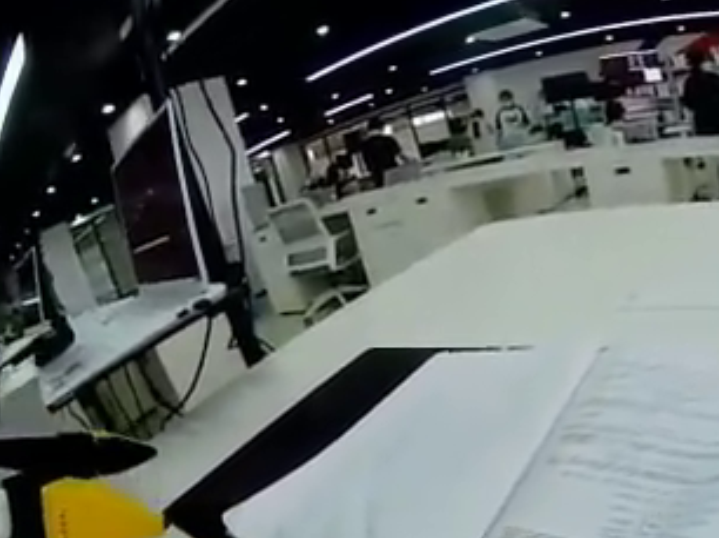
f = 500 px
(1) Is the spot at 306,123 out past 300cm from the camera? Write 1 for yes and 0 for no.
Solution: 1
